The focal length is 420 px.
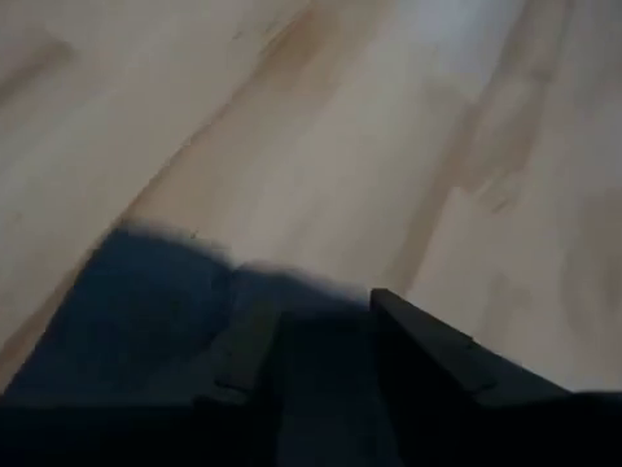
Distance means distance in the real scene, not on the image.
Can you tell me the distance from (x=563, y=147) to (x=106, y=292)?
32.9 centimetres

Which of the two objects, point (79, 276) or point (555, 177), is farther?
point (555, 177)

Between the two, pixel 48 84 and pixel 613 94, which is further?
pixel 613 94

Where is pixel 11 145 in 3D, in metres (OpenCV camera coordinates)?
(-0.130, -0.038, 0.176)

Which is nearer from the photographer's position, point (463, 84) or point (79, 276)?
point (79, 276)

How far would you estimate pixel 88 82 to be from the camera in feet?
0.66

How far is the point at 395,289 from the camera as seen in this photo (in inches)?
8.80

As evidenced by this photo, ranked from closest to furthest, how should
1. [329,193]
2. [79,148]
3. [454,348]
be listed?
[454,348], [79,148], [329,193]

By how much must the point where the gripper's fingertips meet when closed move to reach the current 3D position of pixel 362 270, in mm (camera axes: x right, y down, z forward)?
(20, -1, 110)

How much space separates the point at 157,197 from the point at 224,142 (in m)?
0.05

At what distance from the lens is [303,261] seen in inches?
8.24

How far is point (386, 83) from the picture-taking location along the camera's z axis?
0.28 m

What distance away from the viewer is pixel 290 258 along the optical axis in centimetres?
20.7

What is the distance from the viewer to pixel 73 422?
0.03 m

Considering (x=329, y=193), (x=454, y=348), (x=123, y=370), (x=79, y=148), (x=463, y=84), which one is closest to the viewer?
(x=454, y=348)

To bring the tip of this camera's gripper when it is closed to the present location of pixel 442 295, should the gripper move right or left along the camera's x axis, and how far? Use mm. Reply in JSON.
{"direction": "right", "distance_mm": 66}

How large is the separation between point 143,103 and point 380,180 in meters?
0.13

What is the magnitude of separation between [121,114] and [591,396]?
21.2cm

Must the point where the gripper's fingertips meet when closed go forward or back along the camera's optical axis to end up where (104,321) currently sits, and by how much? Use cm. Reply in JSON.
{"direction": "forward", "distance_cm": 4.9}

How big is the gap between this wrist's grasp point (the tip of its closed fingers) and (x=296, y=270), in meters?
0.10

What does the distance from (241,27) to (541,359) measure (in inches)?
10.26

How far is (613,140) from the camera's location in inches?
13.98

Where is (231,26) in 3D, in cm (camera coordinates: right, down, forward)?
(-4.7, -12.1, 24.5)

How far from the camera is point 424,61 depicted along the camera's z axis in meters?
0.30

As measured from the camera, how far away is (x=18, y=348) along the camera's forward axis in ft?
0.50

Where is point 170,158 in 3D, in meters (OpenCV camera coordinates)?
(-0.068, -0.036, 0.202)
